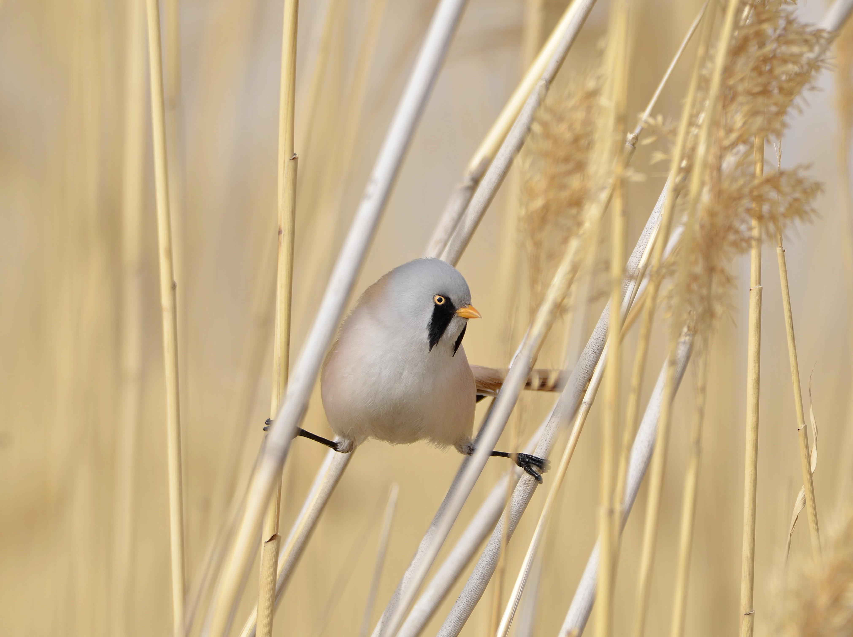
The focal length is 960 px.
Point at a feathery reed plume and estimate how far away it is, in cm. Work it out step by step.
Location: (556, 173)
Edges: (530, 310), (588, 66)
Apparent span = √((588 − 530)² + (310 − 66)²) = 251 px
Actual span ≈ 10.0 cm
Distance from the camera = focal length × actual span / apparent span = 960 × 10.0 / 251 = 38.2 cm
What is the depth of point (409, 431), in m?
0.52
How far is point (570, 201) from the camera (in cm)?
37.8
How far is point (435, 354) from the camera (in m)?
0.51
